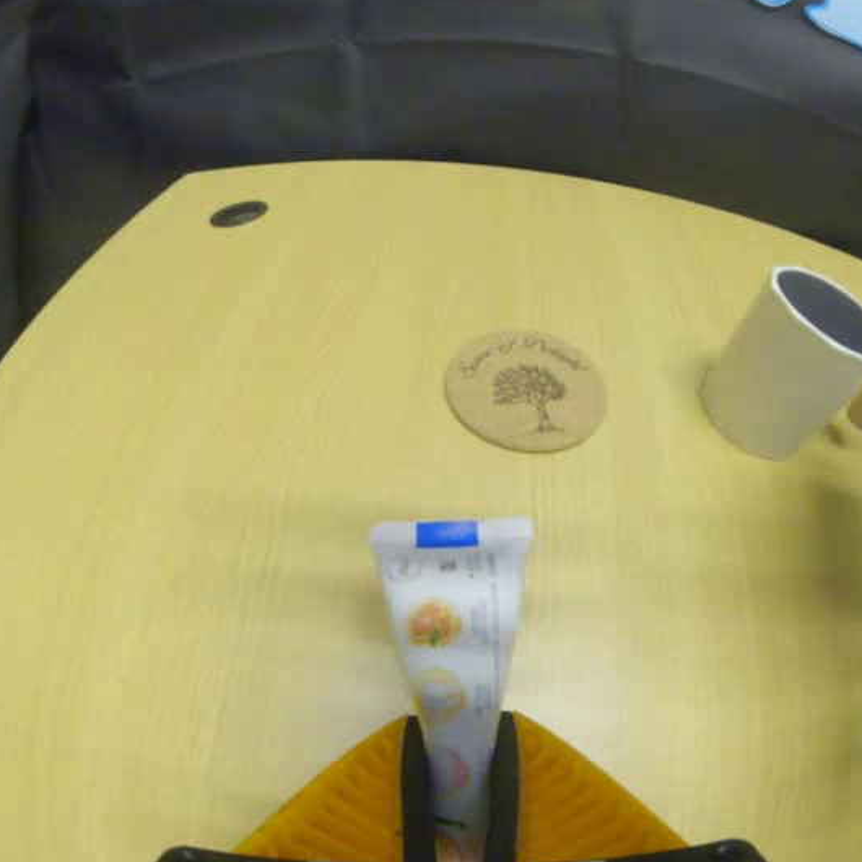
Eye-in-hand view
1. If the gripper were lined up over the white cup @ column 804, row 355 but meant to reach the toothpaste @ column 449, row 563, which way should it shift in the image, left or right?
left
2. If I crop a thin strip at a time from the left side, which of the white cup @ column 804, row 355 or the toothpaste @ column 449, row 563 stays in the picture longer?
the white cup
3. Suppose a radar at the camera lens pinged once. Would the echo off the white cup @ column 804, row 355 arrive after the echo off the toothpaste @ column 449, row 563?
yes
